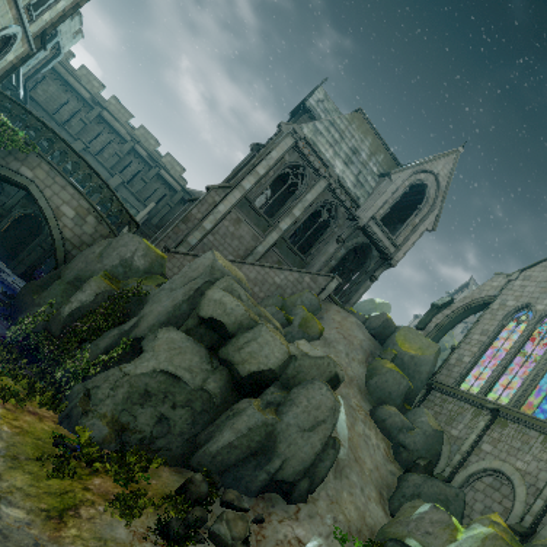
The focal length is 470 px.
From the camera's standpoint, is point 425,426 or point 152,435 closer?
point 152,435

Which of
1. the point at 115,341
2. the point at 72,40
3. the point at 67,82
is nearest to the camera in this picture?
the point at 115,341

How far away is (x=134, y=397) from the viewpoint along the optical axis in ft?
50.5

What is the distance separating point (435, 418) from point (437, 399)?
1384mm

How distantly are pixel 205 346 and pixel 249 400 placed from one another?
3.05 m

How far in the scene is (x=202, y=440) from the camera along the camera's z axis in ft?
48.5

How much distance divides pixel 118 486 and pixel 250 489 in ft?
12.5

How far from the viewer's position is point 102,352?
19.0m

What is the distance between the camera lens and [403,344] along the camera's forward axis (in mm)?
27016

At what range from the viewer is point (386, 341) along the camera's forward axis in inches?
1119

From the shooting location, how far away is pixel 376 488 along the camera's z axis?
17.3m

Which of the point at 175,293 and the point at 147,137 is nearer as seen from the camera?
the point at 175,293

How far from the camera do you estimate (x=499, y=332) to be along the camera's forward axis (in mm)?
26325

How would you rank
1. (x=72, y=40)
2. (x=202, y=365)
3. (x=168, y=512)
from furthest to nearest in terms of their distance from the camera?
(x=72, y=40), (x=202, y=365), (x=168, y=512)

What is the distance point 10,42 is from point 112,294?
42.5 ft

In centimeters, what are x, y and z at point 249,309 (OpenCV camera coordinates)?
(-77, 140, 1703)

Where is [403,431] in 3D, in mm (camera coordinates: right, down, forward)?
(6477, 7876, 21570)

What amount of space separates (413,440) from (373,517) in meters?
6.99

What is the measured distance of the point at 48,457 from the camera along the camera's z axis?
12.2m

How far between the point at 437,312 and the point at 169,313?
67.5 feet

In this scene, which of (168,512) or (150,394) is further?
(150,394)

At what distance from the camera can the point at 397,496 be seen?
17.5 meters

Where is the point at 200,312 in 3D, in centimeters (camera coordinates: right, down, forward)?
(-260, 156, 1774)
